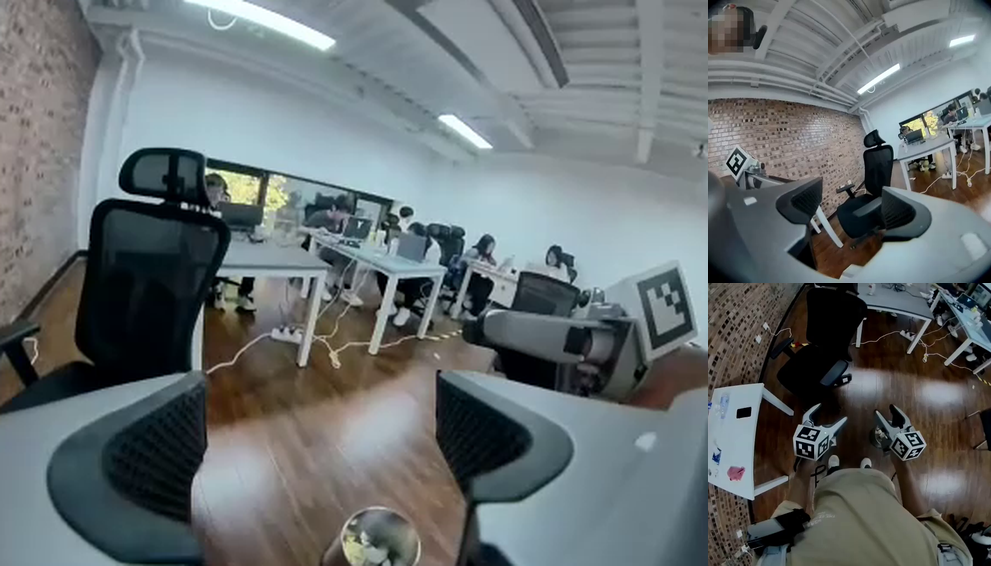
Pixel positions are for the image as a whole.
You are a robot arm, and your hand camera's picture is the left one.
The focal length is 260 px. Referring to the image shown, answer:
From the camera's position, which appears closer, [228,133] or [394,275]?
[394,275]

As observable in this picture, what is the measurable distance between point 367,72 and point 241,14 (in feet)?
7.406

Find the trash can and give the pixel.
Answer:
(370, 551)

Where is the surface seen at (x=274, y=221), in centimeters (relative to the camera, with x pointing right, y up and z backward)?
(-116.6, 91.2, -364.4)

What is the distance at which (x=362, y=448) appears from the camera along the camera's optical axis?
49.34 inches

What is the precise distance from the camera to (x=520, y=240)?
386.4 centimetres

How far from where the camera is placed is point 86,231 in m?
1.983

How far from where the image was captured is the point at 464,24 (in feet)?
4.183

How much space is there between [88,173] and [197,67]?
1.705 meters

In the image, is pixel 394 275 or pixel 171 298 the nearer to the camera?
pixel 171 298

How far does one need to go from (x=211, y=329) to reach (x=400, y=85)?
384.4 cm

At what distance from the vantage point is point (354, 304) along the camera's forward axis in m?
3.005

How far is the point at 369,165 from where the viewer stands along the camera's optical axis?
4020 millimetres

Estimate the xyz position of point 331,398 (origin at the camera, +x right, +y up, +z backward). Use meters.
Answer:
(-0.125, -0.708, -1.544)

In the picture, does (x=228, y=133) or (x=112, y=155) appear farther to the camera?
(x=228, y=133)

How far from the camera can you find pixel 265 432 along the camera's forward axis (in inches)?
46.44

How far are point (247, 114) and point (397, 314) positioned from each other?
292.8cm

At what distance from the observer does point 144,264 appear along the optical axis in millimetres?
639
